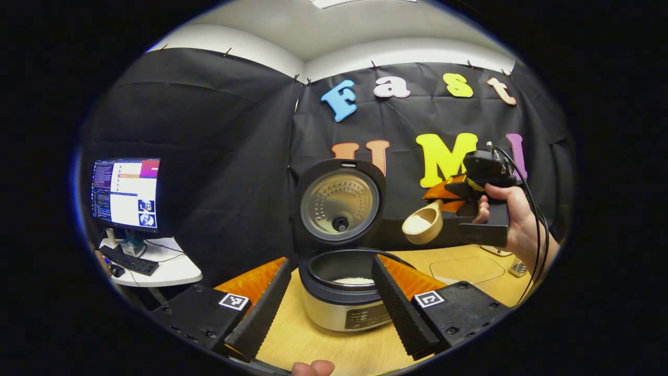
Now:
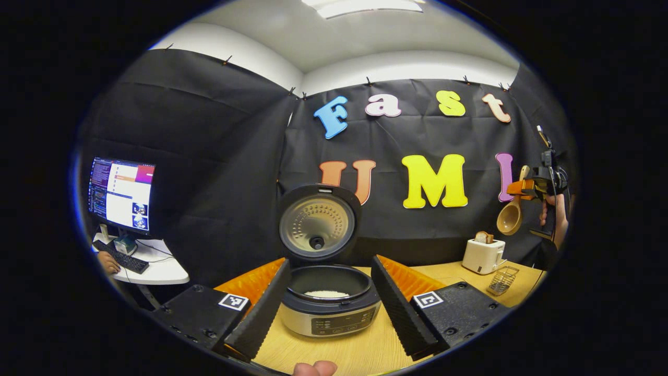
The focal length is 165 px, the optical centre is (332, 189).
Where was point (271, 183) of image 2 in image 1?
[282, 170]
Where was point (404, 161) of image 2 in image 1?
[418, 139]
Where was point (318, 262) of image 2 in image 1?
[342, 246]
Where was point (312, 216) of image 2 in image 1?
[335, 195]
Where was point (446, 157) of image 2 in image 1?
[460, 136]
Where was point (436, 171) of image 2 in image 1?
[451, 149]
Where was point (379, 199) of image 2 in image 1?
[395, 179]
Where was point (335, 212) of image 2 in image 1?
[359, 189]
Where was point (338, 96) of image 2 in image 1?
[345, 80]
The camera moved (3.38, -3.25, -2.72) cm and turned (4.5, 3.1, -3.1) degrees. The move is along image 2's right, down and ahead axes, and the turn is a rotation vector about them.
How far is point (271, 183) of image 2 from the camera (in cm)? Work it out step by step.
Match in image 1: (282, 170)
Lens distortion: small
Without the rotation = (282, 170) rotated by (-4.5, -3.1, 3.1) degrees = (273, 180)
Shift in y = 180 - 183 = -3 px, too small to triangulate
Estimated depth ≈ 102.1 cm
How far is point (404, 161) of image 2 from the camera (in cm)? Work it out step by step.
Match in image 1: (418, 139)
Lens distortion: too large to triangulate
Estimated depth ≈ 79.0 cm
